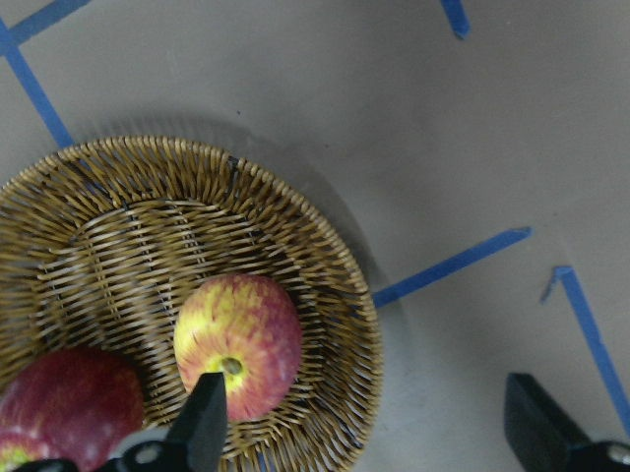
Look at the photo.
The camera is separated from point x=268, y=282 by 0.24 m.
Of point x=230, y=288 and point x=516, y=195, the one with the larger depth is point x=516, y=195.
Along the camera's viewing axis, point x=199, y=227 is 0.26 m out.
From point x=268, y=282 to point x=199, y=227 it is 0.05 m.
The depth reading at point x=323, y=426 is 0.28 m.
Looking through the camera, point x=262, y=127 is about 0.25 m away.
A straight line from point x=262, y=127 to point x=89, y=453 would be 0.19 m long.
